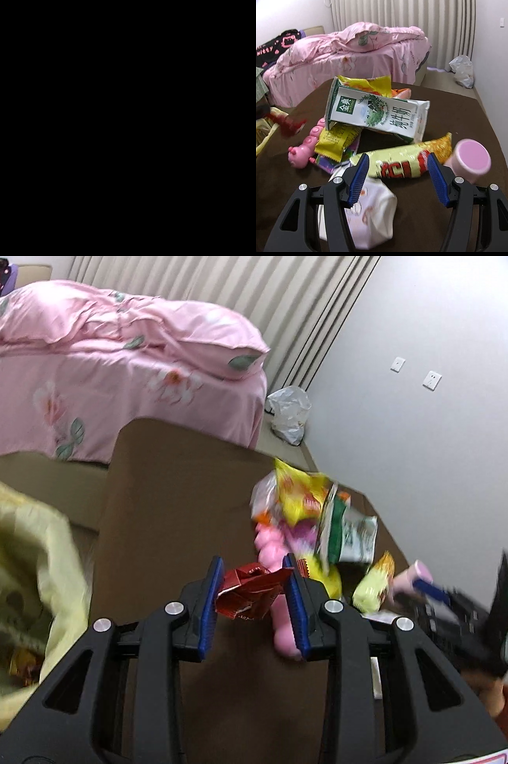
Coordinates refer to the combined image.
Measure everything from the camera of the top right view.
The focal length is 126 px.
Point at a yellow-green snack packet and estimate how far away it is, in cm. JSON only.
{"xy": [408, 160], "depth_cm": 15.7}
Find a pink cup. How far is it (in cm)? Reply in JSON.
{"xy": [471, 158], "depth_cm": 12.0}
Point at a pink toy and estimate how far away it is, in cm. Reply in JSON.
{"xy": [304, 148], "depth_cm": 15.7}
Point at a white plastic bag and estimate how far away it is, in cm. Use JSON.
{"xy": [463, 71], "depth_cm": 140.1}
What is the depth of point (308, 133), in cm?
21.1
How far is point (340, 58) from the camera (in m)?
0.45
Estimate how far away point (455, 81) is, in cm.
162.4
